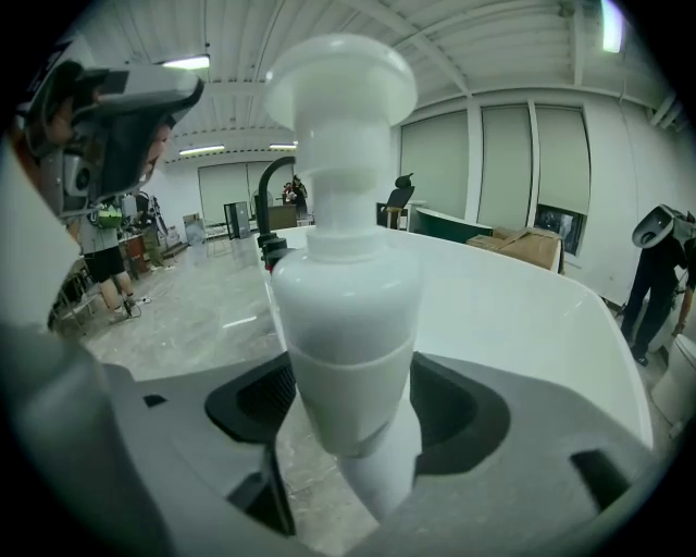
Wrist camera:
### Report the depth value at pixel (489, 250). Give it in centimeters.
116.4 cm

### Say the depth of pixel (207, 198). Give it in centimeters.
422.3 cm

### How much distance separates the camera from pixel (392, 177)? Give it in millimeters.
3554 mm

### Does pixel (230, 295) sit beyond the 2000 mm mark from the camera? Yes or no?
no

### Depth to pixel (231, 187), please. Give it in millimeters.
4554 mm

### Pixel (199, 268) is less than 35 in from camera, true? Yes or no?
no

